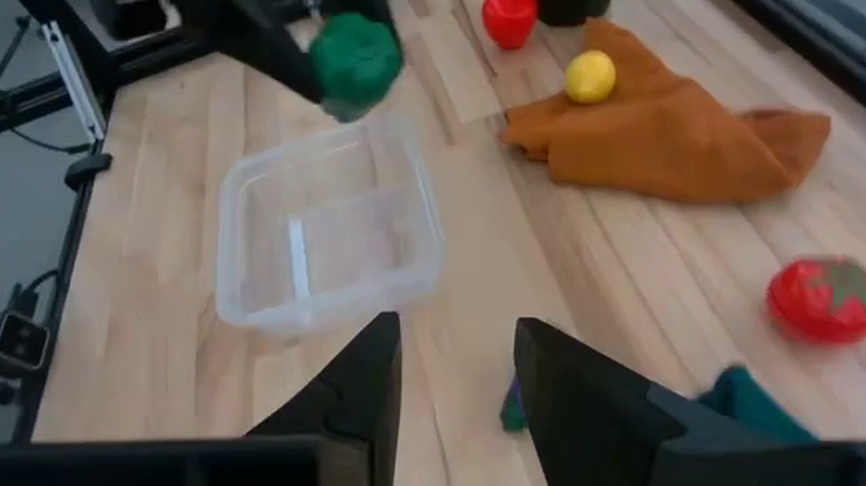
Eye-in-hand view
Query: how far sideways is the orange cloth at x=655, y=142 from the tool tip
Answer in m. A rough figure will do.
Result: Right 0.18 m.
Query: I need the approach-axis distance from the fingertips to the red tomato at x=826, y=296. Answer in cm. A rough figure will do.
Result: Approximately 16 cm.
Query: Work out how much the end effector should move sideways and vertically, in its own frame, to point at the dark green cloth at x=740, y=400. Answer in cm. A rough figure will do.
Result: Right 16 cm / down 11 cm.
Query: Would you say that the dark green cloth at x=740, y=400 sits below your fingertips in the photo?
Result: Yes.
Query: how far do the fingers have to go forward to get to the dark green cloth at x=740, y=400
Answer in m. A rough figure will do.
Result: Approximately 0.12 m.
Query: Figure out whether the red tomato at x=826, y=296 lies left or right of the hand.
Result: Right.
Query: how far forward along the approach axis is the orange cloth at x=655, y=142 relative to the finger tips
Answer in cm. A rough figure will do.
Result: Approximately 30 cm.
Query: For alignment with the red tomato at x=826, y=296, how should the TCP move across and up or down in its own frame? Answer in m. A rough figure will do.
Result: Right 0.23 m / down 0.07 m.
